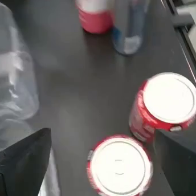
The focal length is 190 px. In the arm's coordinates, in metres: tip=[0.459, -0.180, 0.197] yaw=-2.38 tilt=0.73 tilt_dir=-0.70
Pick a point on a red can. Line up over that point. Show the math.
Red can: pixel (119, 167)
Where the gripper would land: (107, 150)
Error right in the image: about 0.010 m
Error up in the image: about -0.014 m
Image right, in the arm's axes = (cos(yaw), sin(yaw)) = (cos(-2.38), sin(-2.38)) = (-0.724, -0.690)
Image up, in the arm's axes = (-sin(yaw), cos(yaw)) = (0.690, -0.724)
Move = error right * image right + error up * image up = 0.010 * (-0.724, -0.690) + (-0.014) * (0.690, -0.724) = (-0.017, 0.003) m
New position = tip + move = (0.459, -0.180) + (-0.017, 0.003) = (0.442, -0.177) m
Distance to move = sqrt((-0.017)^2 + 0.003^2) = 0.017 m
Lined up before moving (within 0.02 m)? 0.017 < 0.02, so yes
